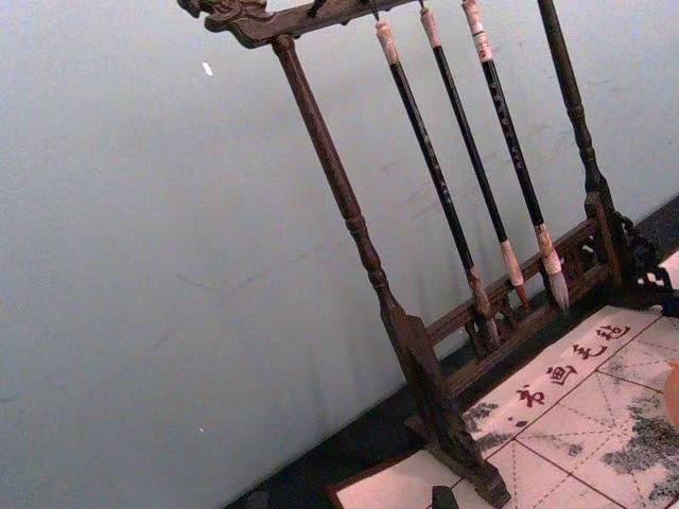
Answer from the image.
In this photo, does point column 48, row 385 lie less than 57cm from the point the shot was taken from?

yes

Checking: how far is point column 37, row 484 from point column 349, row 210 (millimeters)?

360mm

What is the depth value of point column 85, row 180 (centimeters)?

31.6cm

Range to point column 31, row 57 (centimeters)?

29.0cm

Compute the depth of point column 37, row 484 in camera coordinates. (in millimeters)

349mm

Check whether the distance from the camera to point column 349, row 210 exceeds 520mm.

no

